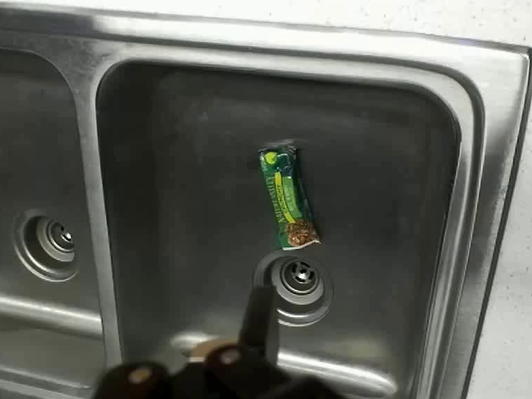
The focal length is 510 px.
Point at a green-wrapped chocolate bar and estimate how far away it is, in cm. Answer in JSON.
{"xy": [278, 159], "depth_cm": 59.2}
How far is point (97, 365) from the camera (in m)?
0.73
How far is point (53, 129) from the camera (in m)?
0.67
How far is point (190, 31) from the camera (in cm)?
45.3
